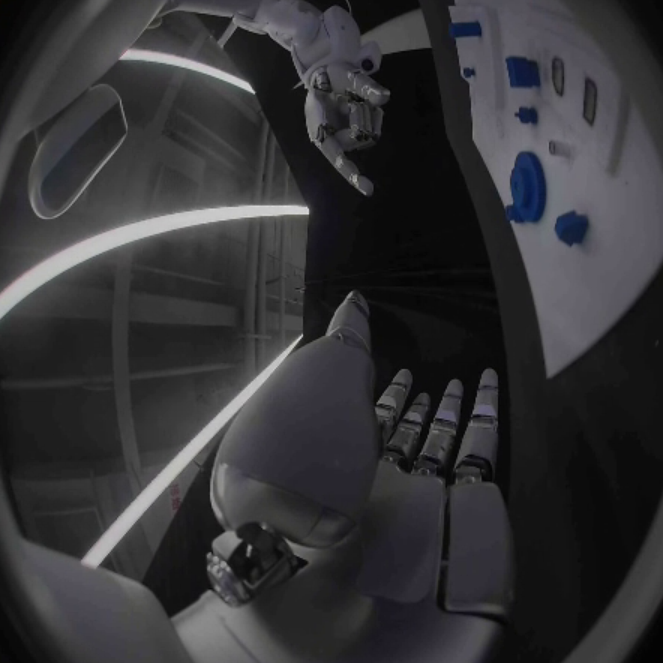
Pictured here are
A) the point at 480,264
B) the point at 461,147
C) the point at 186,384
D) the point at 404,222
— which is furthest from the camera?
the point at 186,384

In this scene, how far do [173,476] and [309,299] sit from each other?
136.8 cm

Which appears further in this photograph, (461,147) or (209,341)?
(209,341)

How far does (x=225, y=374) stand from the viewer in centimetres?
219.8

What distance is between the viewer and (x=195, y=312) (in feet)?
5.820

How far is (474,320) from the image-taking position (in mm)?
757

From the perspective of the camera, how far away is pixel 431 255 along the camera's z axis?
3.250 feet

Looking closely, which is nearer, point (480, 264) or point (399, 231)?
point (480, 264)

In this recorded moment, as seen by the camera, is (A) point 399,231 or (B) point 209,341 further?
(B) point 209,341

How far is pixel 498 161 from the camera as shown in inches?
6.55

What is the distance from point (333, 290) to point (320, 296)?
110 mm

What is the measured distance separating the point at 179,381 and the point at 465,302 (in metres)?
2.405

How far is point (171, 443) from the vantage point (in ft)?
5.408

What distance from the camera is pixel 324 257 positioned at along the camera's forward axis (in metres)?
1.439

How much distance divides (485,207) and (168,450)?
263.5 centimetres

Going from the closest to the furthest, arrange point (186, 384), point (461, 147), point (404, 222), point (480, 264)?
point (461, 147) → point (480, 264) → point (404, 222) → point (186, 384)

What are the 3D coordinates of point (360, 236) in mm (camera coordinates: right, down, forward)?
(189, -500, 1291)

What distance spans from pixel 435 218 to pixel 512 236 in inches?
38.65

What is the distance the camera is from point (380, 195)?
1.245m

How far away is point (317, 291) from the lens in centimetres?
140.5

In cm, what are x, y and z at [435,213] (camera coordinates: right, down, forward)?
(57.8, -53.1, 99.6)

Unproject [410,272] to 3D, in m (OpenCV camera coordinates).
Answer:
(0.419, -0.255, 1.039)

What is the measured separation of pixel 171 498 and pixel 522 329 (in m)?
2.612
